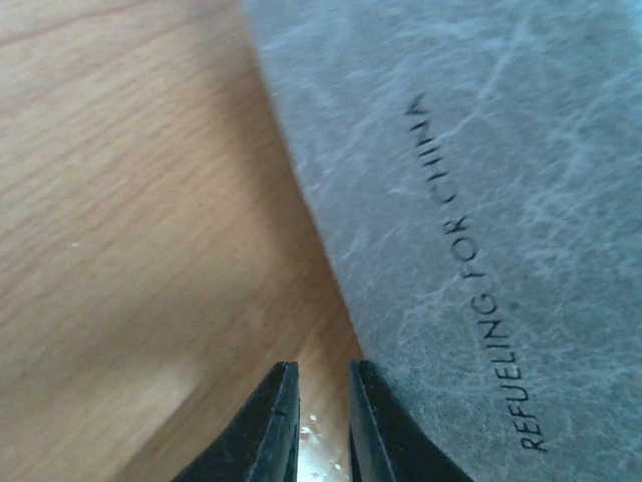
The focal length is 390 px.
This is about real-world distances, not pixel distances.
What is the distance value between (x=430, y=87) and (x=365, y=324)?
5.5cm

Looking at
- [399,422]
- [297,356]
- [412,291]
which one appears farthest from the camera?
[297,356]

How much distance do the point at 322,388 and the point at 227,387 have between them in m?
0.03

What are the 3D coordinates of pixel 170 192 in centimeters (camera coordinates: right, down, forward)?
(-3.6, -1.2, 9.5)

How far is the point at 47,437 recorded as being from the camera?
0.08m

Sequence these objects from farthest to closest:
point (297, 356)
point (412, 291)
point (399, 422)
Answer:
point (297, 356)
point (412, 291)
point (399, 422)

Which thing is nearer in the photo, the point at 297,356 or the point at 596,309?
the point at 596,309

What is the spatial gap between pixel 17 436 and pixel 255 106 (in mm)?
93

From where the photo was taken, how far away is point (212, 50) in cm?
10.6

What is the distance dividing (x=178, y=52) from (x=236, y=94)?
0.058 feet

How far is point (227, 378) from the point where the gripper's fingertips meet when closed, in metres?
0.02

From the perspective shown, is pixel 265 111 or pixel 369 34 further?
pixel 265 111

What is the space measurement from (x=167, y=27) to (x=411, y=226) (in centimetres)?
8.0

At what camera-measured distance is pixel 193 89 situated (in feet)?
0.33

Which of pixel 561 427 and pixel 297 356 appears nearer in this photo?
pixel 561 427

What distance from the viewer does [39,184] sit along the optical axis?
0.08 metres

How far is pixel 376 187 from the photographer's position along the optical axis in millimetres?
84

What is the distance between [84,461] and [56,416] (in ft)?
0.04

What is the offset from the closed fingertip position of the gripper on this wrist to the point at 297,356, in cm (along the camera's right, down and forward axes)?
(-0.7, -0.3, 1.3)

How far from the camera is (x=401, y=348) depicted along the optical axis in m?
0.09

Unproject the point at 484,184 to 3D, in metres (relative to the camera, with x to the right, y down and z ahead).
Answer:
(0.030, -0.010, 0.070)

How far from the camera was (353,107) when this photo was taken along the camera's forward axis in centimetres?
8.1

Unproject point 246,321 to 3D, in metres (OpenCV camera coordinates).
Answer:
(-0.019, 0.021, 0.102)

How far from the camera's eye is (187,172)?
98mm

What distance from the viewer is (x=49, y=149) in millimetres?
83

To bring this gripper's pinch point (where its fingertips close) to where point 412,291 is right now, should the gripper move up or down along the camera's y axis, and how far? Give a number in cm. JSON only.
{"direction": "up", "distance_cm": 2.4}

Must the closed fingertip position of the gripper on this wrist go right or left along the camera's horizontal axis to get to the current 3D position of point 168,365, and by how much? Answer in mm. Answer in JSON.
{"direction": "left", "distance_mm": 36}
